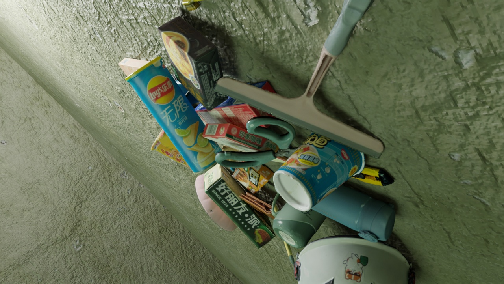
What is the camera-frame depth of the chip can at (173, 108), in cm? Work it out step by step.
Edge pixels: (142, 67), (209, 168)
Real span across the line of sight ~ 21.8 cm
Apparent span = sqrt((209 - 142)**2 + (168 - 67)**2) = 121 px
Focal length ~ 360 px
Depth = focal length * real span / apparent span = 360 * 21.8 / 121 = 64.9 cm
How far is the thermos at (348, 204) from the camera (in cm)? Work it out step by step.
Edge pixels: (312, 209), (394, 209)
Real span across the line of sight ~ 14.4 cm
Apparent span = 394 - 312 = 82 px
Depth = focal length * real span / apparent span = 360 * 14.4 / 82 = 63.2 cm
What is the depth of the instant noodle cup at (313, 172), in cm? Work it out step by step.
Edge pixels: (344, 145), (288, 203)
Real span across the line of sight ~ 11.9 cm
Apparent span = sqrt((344 - 288)**2 + (203 - 145)**2) = 81 px
Depth = focal length * real span / apparent span = 360 * 11.9 / 81 = 52.9 cm
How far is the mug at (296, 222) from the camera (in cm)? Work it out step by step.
Edge pixels: (313, 210), (289, 245)
Real span across the line of sight ~ 8.8 cm
Apparent span = sqrt((313 - 289)**2 + (245 - 210)**2) = 42 px
Depth = focal length * real span / apparent span = 360 * 8.8 / 42 = 75.4 cm
